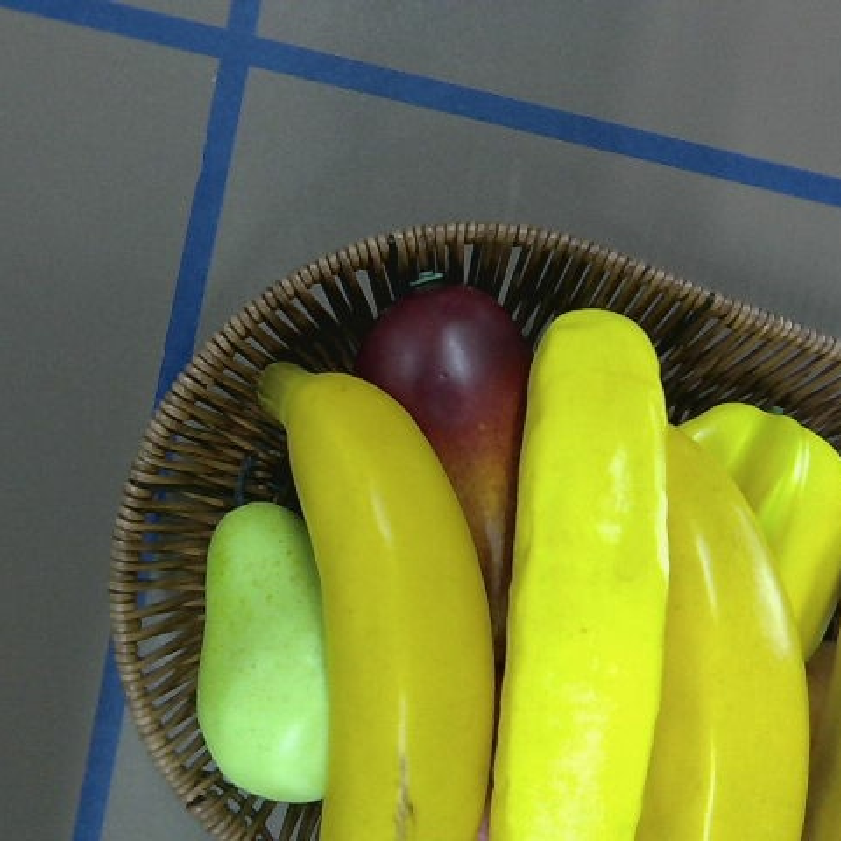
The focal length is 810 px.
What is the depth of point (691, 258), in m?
0.30
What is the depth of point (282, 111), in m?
0.28
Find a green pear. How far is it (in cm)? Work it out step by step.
Location: (260, 649)
Edge pixels: (262, 503), (262, 798)
Size in the image = 798 − 503 = 295 px
Actual size ≈ 8.8 cm
Depth = focal length × actual size / size in the image = 810 × 8.8 / 295 = 24.2 cm
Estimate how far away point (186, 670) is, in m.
0.27
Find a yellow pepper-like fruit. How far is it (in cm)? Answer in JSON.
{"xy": [784, 484], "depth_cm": 25.2}
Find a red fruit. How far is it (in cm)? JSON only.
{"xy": [454, 377], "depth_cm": 23.7}
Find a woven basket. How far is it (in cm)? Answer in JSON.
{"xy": [179, 473], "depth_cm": 26.2}
